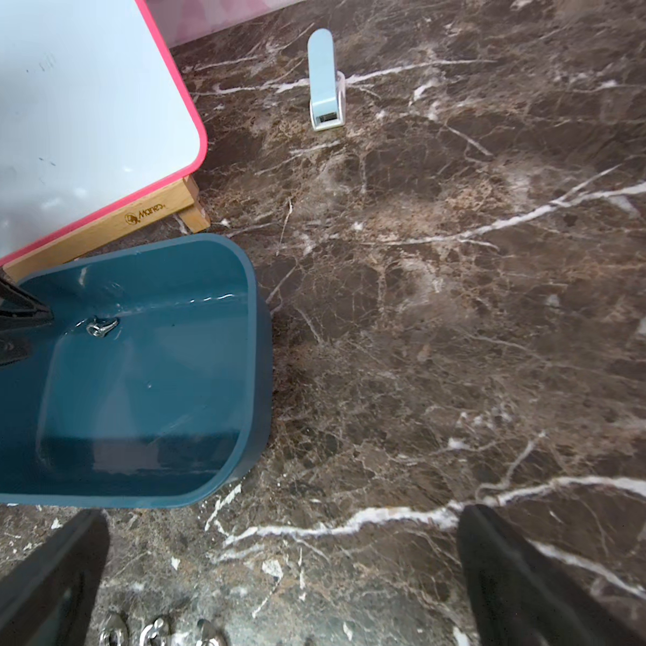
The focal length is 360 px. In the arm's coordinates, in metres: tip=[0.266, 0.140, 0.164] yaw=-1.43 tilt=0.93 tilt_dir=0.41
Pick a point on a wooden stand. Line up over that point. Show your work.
Wooden stand: at (174, 198)
Going straight down, the gripper lands at: (359, 513)
Error right in the picture ≈ -0.122 m
Error up in the picture ≈ 0.214 m
Picture right, in the arm's axes = (cos(yaw), sin(yaw)) = (cos(-1.43), sin(-1.43)) = (0.140, -0.990)
Picture up, in the arm's axes = (-sin(yaw), cos(yaw)) = (0.990, 0.140)
Move = error right * picture right + error up * picture up = -0.122 * (0.140, -0.990) + 0.214 * (0.990, 0.140) = (0.195, 0.151) m
Target = tip + move = (0.266, 0.140) + (0.195, 0.151) = (0.461, 0.291) m
Length of the move = sqrt(0.195^2 + 0.151^2) = 0.247 m
Already lined up (within 0.02 m)? 0.247 >= 0.02, so no
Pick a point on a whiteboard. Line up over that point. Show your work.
Whiteboard: at (23, 106)
Going straight down, the gripper lands at: (359, 513)
Error right in the picture ≈ -0.205 m
Error up in the picture ≈ 0.253 m
Picture right, in the arm's axes = (cos(yaw), sin(yaw)) = (cos(-1.43), sin(-1.43)) = (0.140, -0.990)
Picture up, in the arm's axes = (-sin(yaw), cos(yaw)) = (0.990, 0.140)
Move = error right * picture right + error up * picture up = -0.205 * (0.140, -0.990) + 0.253 * (0.990, 0.140) = (0.222, 0.238) m
Target = tip + move = (0.266, 0.140) + (0.222, 0.238) = (0.488, 0.378) m
Length of the move = sqrt(0.222^2 + 0.238^2) = 0.325 m
Already lined up (within 0.02 m)? 0.325 >= 0.02, so no
